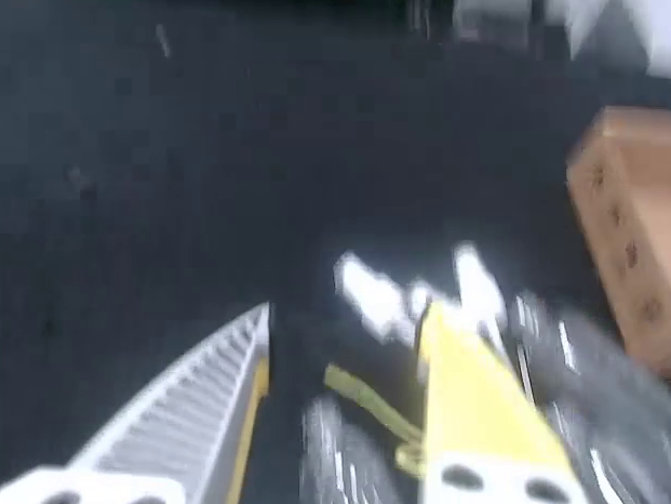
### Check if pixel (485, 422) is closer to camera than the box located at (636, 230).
yes

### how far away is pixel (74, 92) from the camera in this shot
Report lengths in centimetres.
The camera is separated from pixel (74, 92) by 37.1 centimetres.

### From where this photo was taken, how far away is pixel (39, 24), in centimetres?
Looking through the camera, pixel (39, 24) is about 41.4 centimetres away.

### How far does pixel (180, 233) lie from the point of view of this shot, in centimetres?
From the viewpoint of this photo, pixel (180, 233) is 31.1 centimetres away.

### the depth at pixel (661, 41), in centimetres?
The camera is separated from pixel (661, 41) by 106.2 centimetres.

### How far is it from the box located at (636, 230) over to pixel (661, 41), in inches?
Between the box located at (636, 230) and pixel (661, 41), the distance is 40.3 inches.

